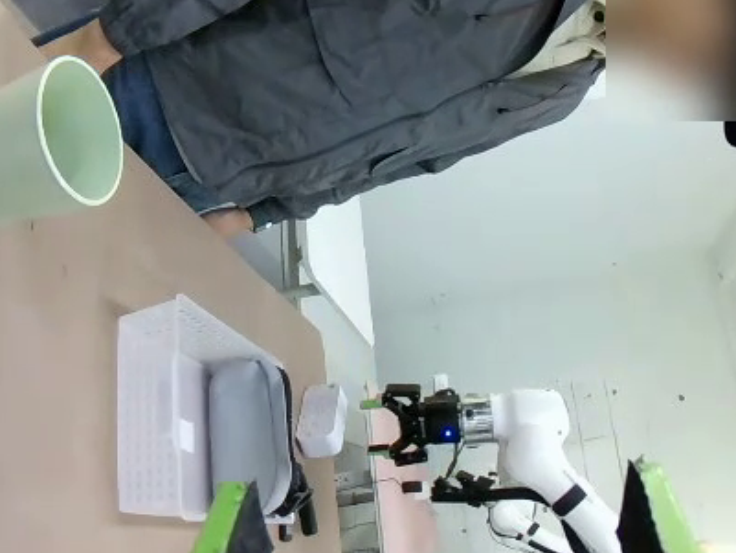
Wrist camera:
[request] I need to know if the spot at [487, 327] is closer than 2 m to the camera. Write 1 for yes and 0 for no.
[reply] 0
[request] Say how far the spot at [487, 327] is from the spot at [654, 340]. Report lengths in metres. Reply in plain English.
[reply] The real-world distance between the spot at [487, 327] and the spot at [654, 340] is approximately 1.006 m.
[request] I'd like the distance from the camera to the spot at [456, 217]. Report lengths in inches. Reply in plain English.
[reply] The range from the camera to the spot at [456, 217] is 138.6 in.
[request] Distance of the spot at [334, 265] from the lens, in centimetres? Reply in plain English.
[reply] Seen from the camera, the spot at [334, 265] lies at a depth of 168.7 cm.
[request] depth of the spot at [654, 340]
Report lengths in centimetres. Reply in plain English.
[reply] The z-distance from the camera to the spot at [654, 340] is 363.9 cm.
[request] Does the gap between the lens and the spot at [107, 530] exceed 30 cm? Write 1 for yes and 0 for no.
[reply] 1
